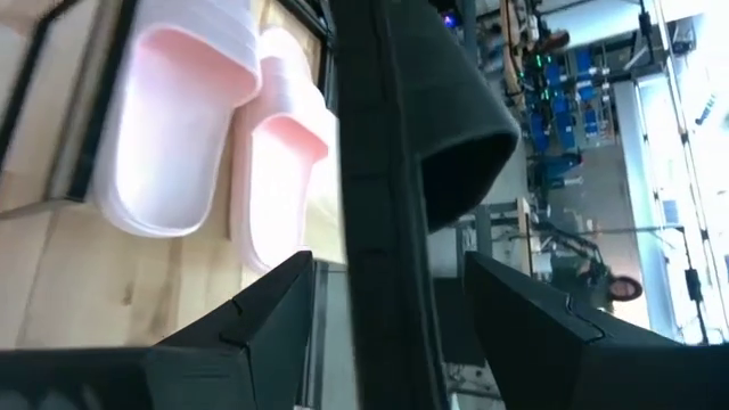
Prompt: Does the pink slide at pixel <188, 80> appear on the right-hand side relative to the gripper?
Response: No

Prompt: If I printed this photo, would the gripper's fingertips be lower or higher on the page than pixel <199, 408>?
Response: Higher

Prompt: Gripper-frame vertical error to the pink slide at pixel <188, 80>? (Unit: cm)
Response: 4.5 cm up

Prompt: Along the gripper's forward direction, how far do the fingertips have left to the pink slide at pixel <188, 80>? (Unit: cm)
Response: Approx. 20.1 cm

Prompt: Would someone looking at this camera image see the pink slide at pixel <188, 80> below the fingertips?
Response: No

